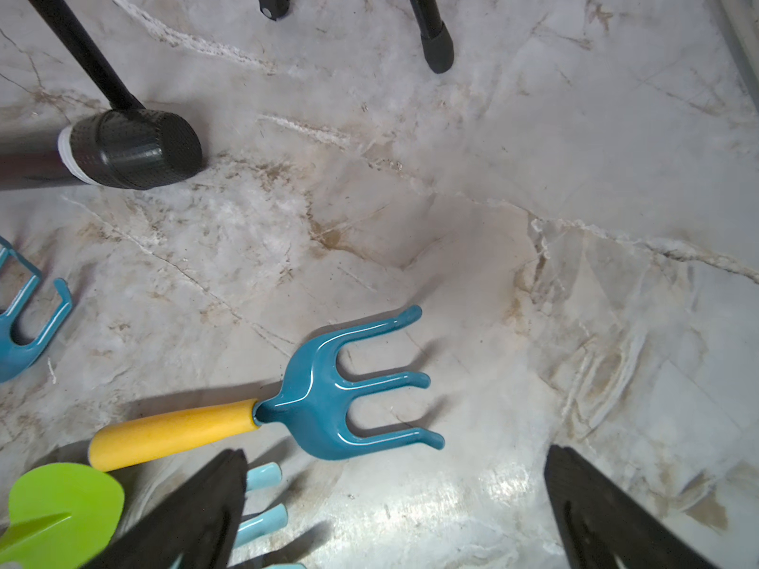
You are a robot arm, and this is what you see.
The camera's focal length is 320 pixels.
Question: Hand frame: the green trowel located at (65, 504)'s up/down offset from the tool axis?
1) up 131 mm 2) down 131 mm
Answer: 2

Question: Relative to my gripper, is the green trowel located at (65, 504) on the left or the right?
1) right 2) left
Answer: 2

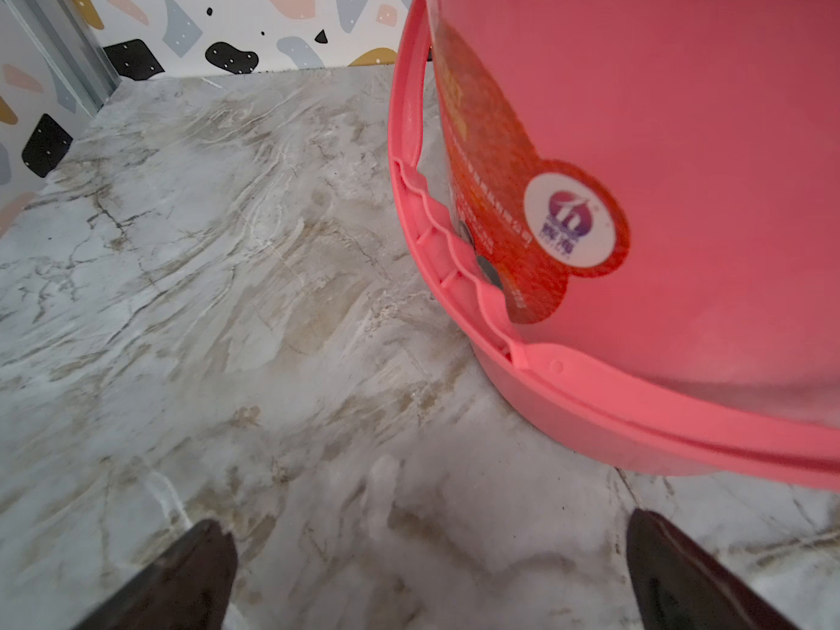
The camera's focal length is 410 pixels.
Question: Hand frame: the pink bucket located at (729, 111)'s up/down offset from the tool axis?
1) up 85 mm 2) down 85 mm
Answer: 1

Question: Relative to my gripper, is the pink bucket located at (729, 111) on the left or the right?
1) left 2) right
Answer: 2

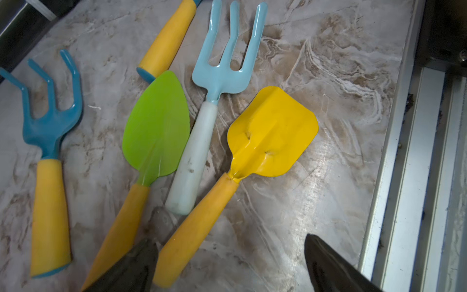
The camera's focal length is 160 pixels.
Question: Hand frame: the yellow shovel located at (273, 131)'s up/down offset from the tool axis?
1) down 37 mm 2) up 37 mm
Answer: 2

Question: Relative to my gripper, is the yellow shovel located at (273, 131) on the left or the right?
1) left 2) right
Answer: 2

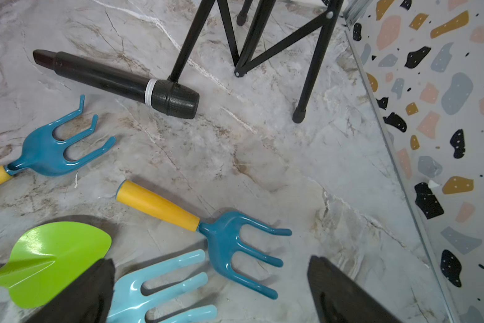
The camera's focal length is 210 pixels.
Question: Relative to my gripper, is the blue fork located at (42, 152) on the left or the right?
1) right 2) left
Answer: 2

